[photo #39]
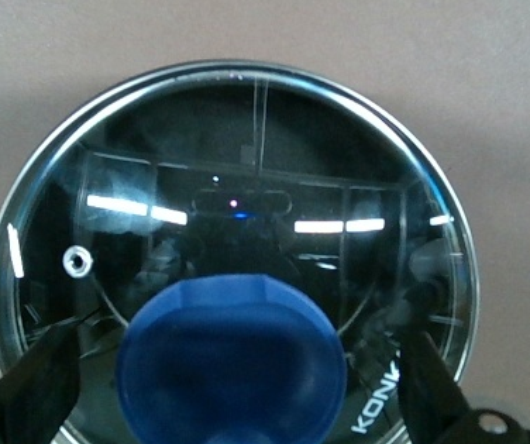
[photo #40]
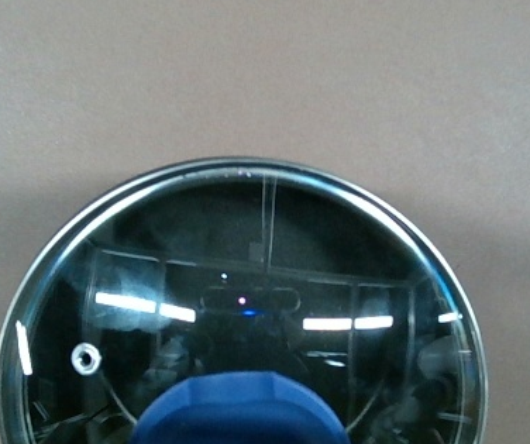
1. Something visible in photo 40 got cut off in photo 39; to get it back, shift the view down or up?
up
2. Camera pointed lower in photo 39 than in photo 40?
yes
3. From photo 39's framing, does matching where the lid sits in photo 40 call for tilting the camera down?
no
